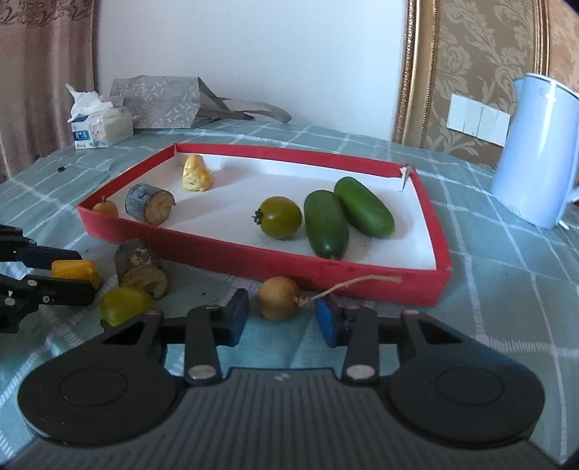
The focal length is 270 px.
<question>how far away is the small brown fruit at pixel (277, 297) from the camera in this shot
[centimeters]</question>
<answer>14.0cm</answer>
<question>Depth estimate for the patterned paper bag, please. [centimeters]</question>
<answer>52.4cm</answer>
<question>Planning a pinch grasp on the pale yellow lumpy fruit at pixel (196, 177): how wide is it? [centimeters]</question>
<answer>3.1cm</answer>
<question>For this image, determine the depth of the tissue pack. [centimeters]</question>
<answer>44.0cm</answer>
